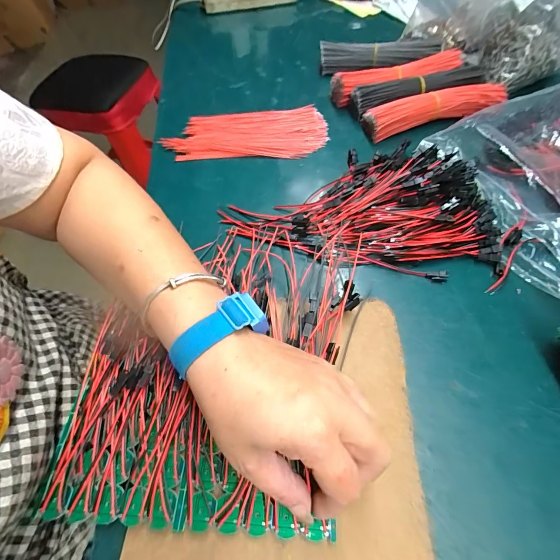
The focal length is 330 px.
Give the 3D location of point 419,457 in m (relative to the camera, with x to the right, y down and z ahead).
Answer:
(0.099, 0.127, 0.238)

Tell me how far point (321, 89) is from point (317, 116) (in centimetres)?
10.2

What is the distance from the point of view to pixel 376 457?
0.628ft

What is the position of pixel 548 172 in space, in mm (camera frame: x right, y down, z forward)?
(287, -115, 357)

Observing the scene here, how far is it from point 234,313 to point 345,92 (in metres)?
0.394

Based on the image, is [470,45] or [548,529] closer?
[548,529]

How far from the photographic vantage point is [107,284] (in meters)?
0.270

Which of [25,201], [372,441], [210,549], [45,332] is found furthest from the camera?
[45,332]

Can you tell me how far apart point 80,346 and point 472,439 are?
0.357 metres

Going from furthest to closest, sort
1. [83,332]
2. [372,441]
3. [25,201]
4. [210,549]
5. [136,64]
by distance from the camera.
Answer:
[136,64], [83,332], [25,201], [210,549], [372,441]

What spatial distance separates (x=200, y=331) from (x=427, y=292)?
21.5 cm

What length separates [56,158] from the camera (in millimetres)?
248

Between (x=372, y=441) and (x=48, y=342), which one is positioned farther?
(x=48, y=342)

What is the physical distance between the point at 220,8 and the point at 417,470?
851 mm

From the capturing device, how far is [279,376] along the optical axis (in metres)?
0.189

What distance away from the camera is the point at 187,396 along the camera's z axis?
24.3 cm

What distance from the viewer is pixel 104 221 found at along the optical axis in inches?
9.80

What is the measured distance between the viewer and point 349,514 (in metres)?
0.220

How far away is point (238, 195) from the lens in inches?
15.43

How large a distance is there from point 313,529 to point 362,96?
0.475 meters

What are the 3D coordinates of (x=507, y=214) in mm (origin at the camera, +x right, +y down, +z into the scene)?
(234, -67, 344)

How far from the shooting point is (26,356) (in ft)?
0.754

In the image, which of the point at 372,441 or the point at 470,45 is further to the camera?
the point at 470,45
